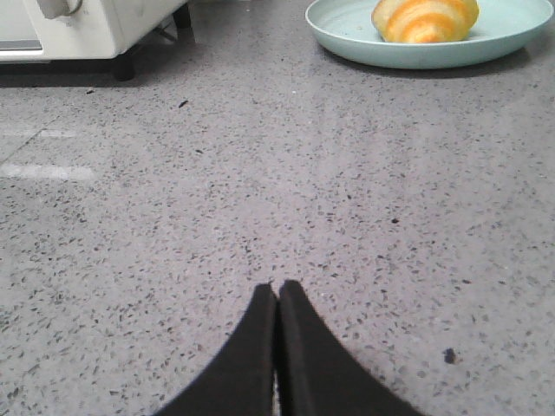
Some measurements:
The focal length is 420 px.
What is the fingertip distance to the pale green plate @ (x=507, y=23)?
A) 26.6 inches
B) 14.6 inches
B
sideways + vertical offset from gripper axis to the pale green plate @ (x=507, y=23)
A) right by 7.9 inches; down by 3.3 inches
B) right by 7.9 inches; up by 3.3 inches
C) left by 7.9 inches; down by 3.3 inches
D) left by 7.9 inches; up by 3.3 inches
B
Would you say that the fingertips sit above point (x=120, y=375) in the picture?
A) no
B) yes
B
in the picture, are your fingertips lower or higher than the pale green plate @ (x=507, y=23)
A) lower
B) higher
A
